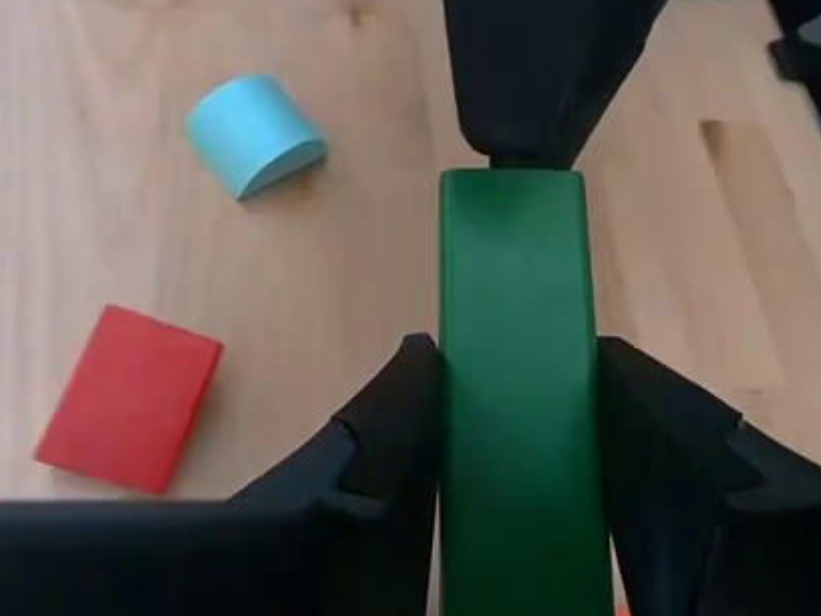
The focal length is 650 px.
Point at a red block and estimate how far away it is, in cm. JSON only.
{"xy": [115, 431], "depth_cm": 14.8}
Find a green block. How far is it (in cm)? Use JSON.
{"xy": [524, 520], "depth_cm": 8.9}
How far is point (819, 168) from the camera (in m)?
0.337
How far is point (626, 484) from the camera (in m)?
0.081
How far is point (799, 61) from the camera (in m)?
0.362
